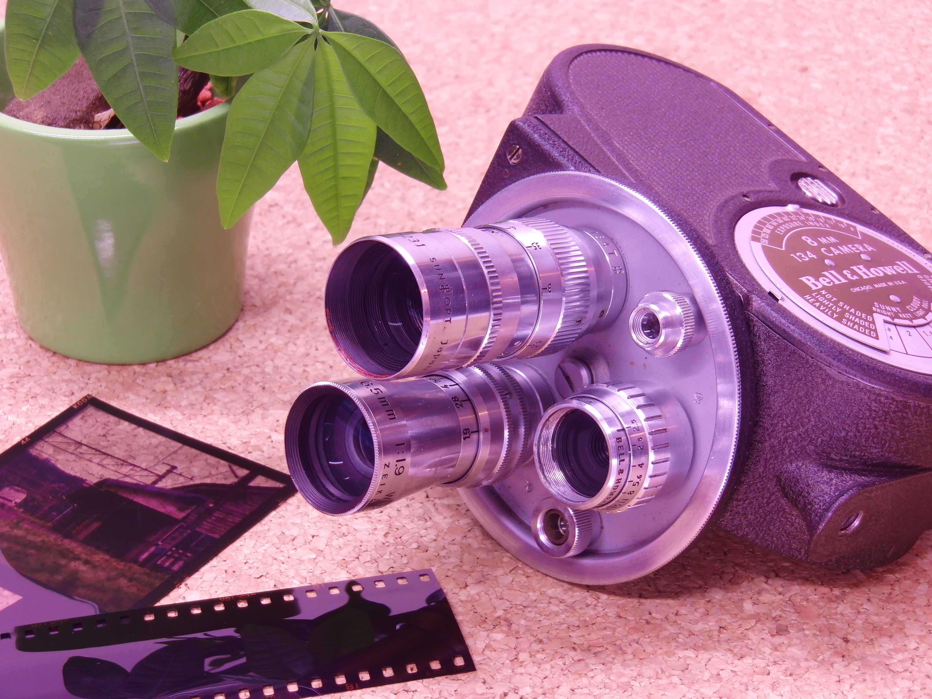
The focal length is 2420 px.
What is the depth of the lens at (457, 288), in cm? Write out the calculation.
Edge pixels: (327, 315), (626, 276)
True span: about 5.8 cm
Apparent span = sqrt((626 - 327)^2 + (315 - 276)^2) = 302 px
Distance = focal length * true span / apparent span = 2420 * 5.8 / 302 = 46.5 cm
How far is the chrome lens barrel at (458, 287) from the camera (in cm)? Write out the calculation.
Edge pixels: (325, 314), (626, 278)
True span: about 5.8 cm
Apparent span = sqrt((626 - 325)^2 + (314 - 278)^2) = 303 px
Distance = focal length * true span / apparent span = 2420 * 5.8 / 303 = 46.3 cm
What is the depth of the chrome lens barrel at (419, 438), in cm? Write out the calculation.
Edge pixels: (285, 433), (553, 403)
True span: about 5.4 cm
Apparent span = sqrt((553 - 285)^2 + (433 - 403)^2) = 270 px
Distance = focal length * true span / apparent span = 2420 * 5.4 / 270 = 48.4 cm
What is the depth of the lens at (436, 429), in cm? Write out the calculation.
Edge pixels: (285, 434), (553, 402)
True span: about 5.4 cm
Apparent span = sqrt((553 - 285)^2 + (434 - 402)^2) = 270 px
Distance = focal length * true span / apparent span = 2420 * 5.4 / 270 = 48.4 cm
